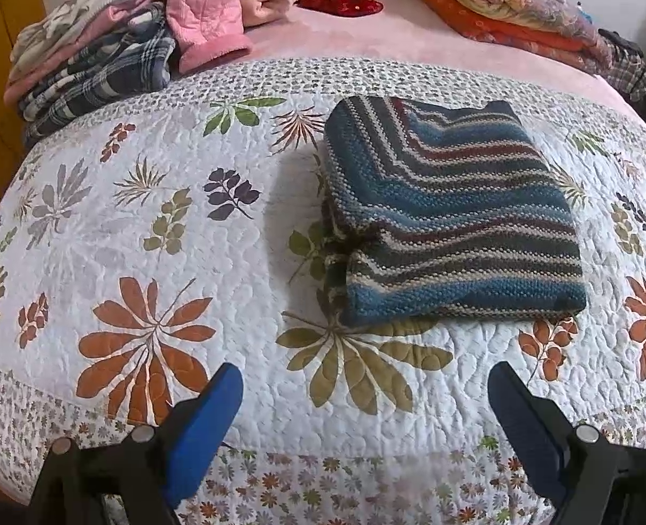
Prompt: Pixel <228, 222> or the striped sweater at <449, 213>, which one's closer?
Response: The striped sweater at <449, 213>.

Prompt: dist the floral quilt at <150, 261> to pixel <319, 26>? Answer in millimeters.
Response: 699 millimeters.

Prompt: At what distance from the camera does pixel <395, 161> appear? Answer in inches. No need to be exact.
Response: 11 inches.

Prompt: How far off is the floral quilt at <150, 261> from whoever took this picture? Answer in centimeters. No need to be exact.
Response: 32 centimeters.

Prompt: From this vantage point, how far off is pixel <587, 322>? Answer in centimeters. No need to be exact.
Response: 26 centimeters.

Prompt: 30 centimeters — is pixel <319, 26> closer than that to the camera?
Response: No.

